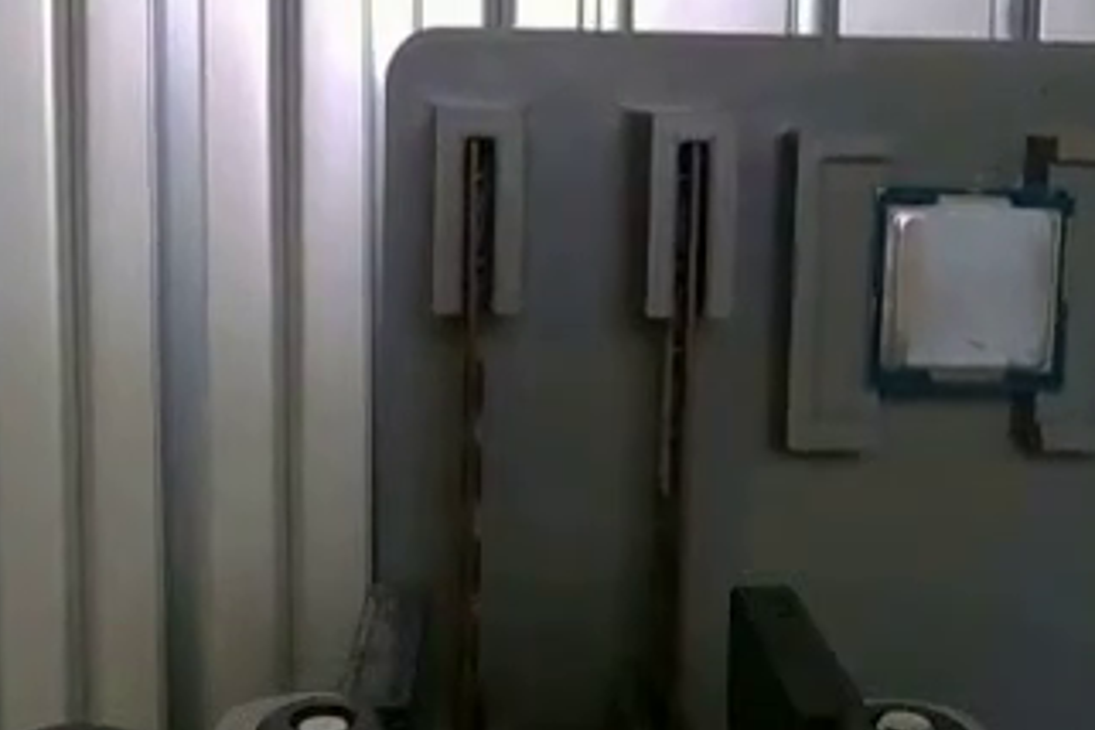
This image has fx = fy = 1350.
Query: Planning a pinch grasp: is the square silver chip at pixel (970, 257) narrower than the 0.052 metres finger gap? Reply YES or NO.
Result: YES
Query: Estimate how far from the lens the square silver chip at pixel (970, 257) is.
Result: approximately 0.239 metres
